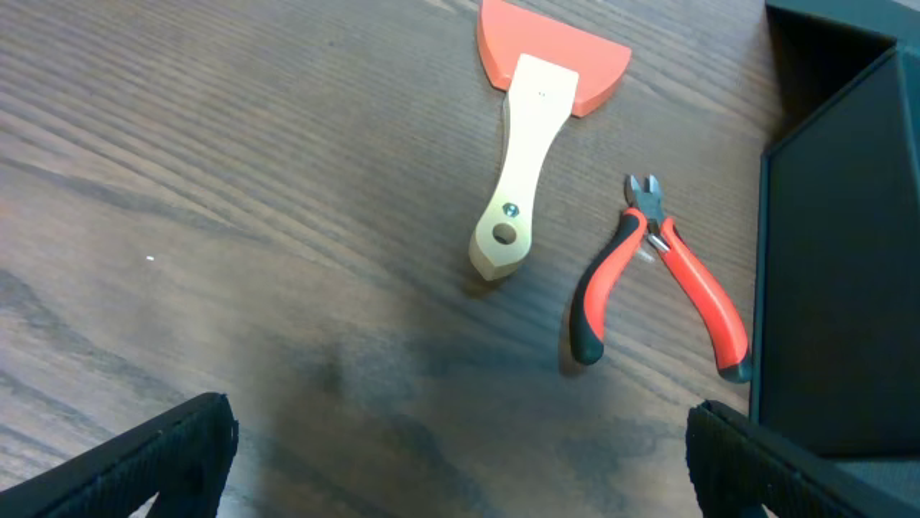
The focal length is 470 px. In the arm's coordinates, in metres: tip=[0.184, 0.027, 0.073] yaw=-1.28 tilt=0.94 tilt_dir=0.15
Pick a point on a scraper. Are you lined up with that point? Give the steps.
Scraper: pixel (521, 144)
Where the gripper would land if it went straight down: (417, 458)
Offset right in the image ≈ 0.040 m
Offset up in the image ≈ 0.136 m
Image right, in the arm's axes = (cos(yaw), sin(yaw)) = (cos(-1.28), sin(-1.28)) = (0.287, -0.958)
Image up, in the arm's axes = (-sin(yaw), cos(yaw)) = (0.958, 0.287)
Move = offset right × image right + offset up × image up = 0.040 × (0.287, -0.958) + 0.136 × (0.958, 0.287) = (0.142, 0.001) m
Goal = tip + move = (0.184, 0.027) + (0.142, 0.001) = (0.326, 0.028) m
Distance to move = √(0.142² + 0.001²) = 0.142 m
Lined up (within 0.02 m)? 0.142 ≥ 0.02, so no
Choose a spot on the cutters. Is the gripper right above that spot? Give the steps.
Cutters: pixel (690, 275)
Where the gripper would land if it went straight down: (417, 458)
Offset right in the image ≈ 0.123 m
Offset up in the image ≈ 0.081 m
Image right, in the arm's axes = (cos(yaw), sin(yaw)) = (cos(-1.28), sin(-1.28)) = (0.287, -0.958)
Image up, in the arm's axes = (-sin(yaw), cos(yaw)) = (0.958, 0.287)
Move = offset right × image right + offset up × image up = 0.123 × (0.287, -0.958) + 0.081 × (0.958, 0.287) = (0.113, -0.095) m
Goal = tip + move = (0.184, 0.027) + (0.113, -0.095) = (0.297, -0.068) m
Distance to move = √(0.113² + (-0.095)²) = 0.148 m
Lined up (within 0.02 m)? 0.148 ≥ 0.02, so no
